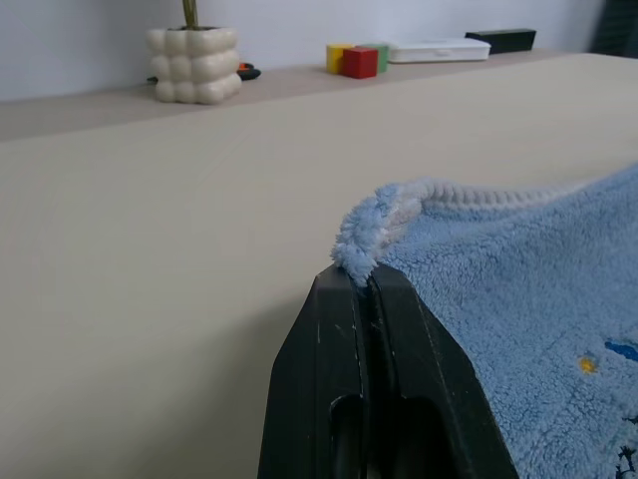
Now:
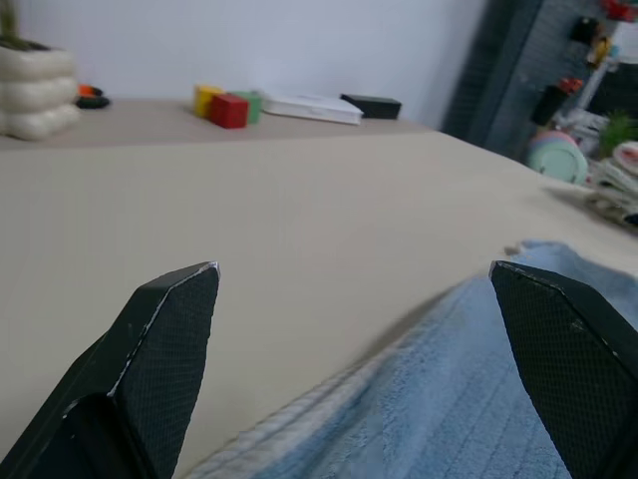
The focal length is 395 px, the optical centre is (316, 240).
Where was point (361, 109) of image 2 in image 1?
[490, 43]
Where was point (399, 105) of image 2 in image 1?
[533, 33]
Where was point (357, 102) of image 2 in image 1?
[484, 37]
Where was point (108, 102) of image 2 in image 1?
[258, 73]
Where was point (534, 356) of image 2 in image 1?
on the gripper
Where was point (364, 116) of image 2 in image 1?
[492, 51]
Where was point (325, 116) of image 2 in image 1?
[451, 56]
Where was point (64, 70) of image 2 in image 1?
[229, 43]
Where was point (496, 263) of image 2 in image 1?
on the gripper
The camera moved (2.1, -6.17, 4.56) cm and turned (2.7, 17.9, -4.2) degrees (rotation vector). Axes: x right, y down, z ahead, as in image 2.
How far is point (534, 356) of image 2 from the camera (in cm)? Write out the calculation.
Match in image 1: it moves with the camera, so can't triangulate
Estimated depth ≈ 8.2 cm
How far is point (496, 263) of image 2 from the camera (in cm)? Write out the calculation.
Match in image 1: it moves with the camera, so can't triangulate
Estimated depth ≈ 10.1 cm
